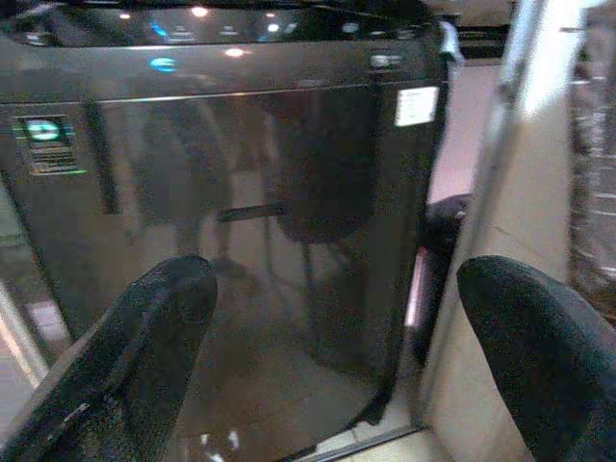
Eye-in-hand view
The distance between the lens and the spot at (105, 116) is 39 centimetres.
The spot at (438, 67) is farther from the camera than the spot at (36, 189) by 13 centimetres.
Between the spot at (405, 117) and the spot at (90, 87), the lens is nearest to the spot at (90, 87).
